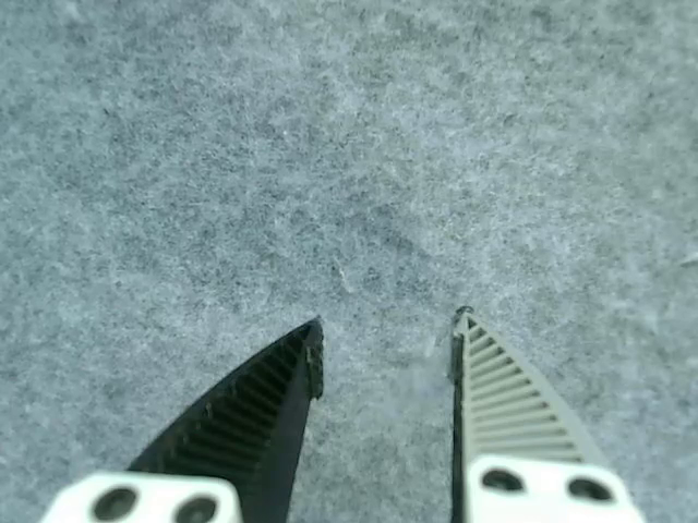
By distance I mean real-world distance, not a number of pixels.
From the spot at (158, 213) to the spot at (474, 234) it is 0.089 meters.
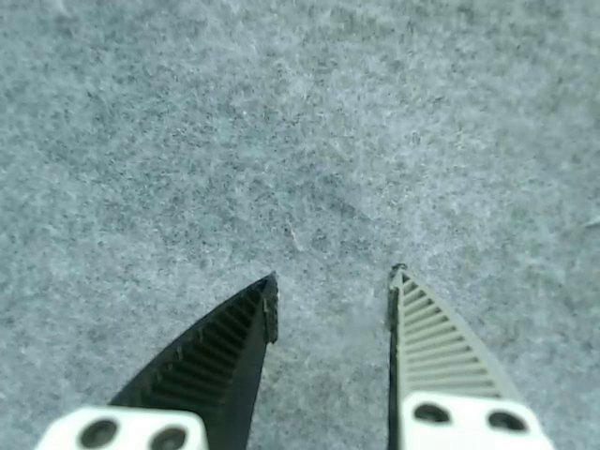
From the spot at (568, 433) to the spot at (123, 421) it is 0.142 meters.
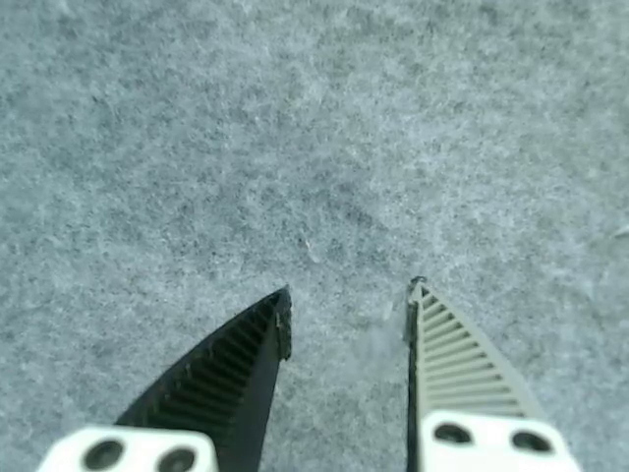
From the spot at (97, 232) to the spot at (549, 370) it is 0.148 meters.
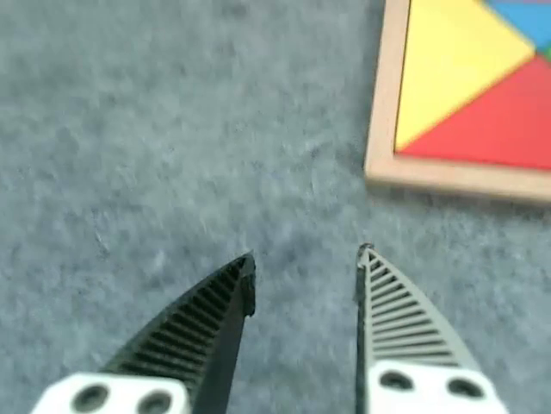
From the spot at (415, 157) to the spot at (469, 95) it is 0.031 meters.
